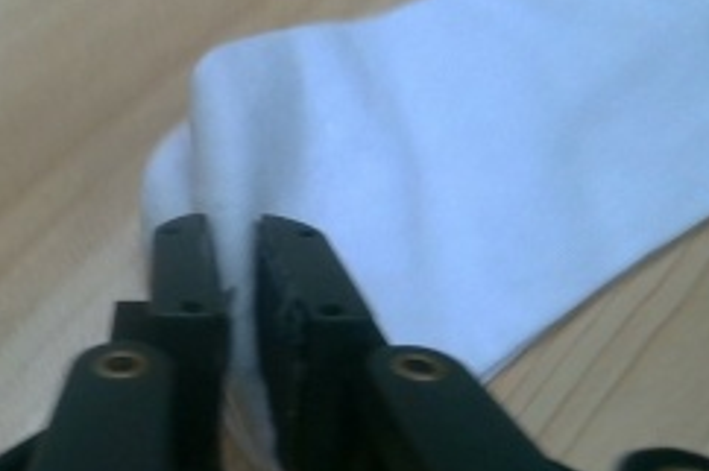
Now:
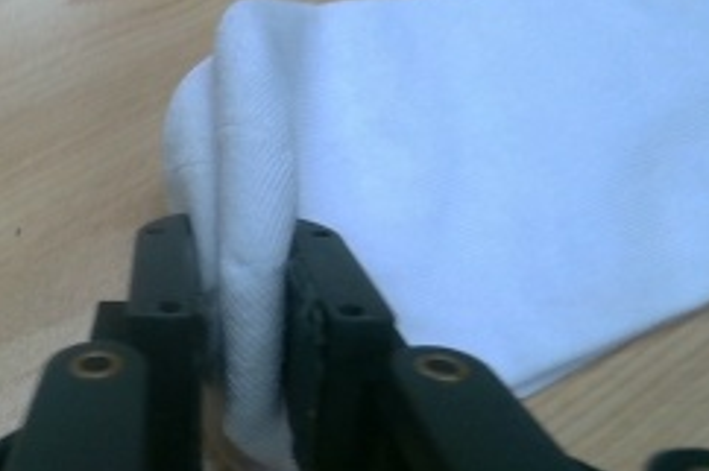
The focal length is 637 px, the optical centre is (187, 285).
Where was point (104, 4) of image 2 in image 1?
out of view
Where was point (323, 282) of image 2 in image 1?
on the gripper
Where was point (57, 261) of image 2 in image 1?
out of view
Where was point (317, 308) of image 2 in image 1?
on the gripper
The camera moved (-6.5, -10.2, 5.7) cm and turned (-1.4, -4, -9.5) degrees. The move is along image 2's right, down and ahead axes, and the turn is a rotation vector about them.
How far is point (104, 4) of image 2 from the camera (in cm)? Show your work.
In image 1: out of view, so can't triangulate
Estimated depth: about 14.6 cm
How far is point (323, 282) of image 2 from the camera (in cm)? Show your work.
In image 1: it moves with the camera, so can't triangulate
Estimated depth: about 8.5 cm
